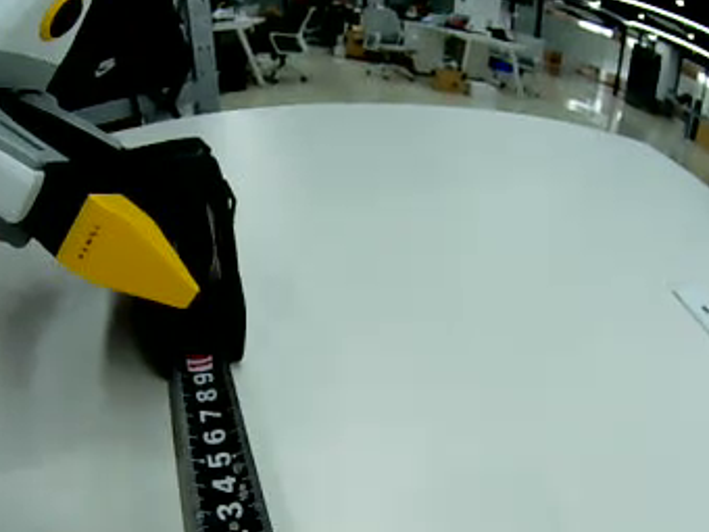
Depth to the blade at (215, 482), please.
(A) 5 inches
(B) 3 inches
A
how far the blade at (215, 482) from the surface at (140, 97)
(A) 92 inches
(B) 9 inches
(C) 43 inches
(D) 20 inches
C
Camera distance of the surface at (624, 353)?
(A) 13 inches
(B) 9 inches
B
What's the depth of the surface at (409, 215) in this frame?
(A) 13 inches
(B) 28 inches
A
